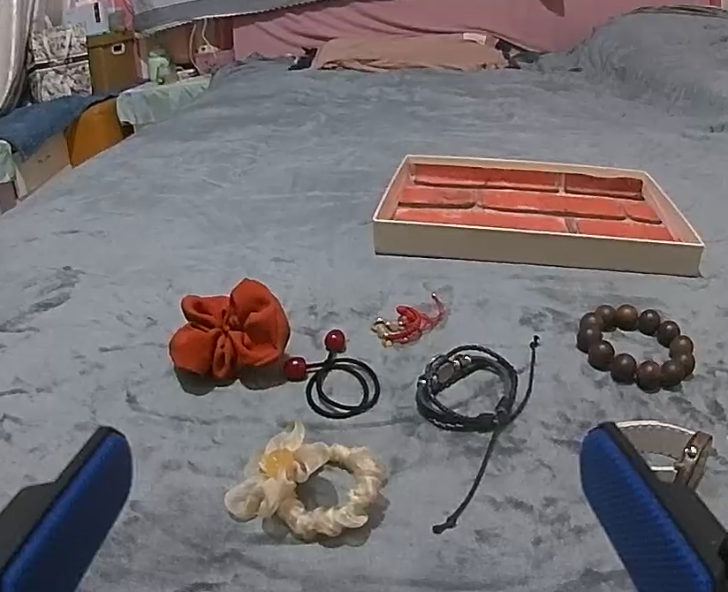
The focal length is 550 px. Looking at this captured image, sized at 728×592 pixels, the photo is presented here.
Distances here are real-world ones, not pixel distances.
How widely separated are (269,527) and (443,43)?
186.4cm

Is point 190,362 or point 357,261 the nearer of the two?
point 190,362

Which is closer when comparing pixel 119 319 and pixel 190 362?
pixel 190 362

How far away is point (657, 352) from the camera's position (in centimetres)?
37.4

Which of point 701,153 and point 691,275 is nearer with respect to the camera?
point 691,275

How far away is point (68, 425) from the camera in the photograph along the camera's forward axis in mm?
323

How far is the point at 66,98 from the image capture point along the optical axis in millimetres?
1807

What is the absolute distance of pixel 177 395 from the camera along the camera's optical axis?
35.8 cm

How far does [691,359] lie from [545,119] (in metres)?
0.805

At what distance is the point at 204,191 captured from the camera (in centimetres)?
71.9

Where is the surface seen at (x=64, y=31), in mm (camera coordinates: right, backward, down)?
(-1206, -1765, -1053)

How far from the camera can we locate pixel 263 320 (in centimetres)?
35.7

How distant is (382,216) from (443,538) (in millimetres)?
371

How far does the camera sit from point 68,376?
36.9 centimetres

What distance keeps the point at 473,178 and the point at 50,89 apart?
193.4 centimetres

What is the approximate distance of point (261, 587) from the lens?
0.762 feet

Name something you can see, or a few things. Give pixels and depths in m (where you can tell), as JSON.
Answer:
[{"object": "red charm", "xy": [407, 326], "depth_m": 0.408}, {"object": "black cord bracelet", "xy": [472, 390]}, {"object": "wooden bead bracelet", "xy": [637, 348]}, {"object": "orange scrunchie", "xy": [231, 337], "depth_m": 0.362}, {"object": "cream scrunchie", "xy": [308, 483], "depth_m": 0.290}, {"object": "stool", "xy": [95, 132], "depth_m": 1.867}]

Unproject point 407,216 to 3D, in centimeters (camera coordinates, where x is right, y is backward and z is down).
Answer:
(5.0, -61.4, -9.1)
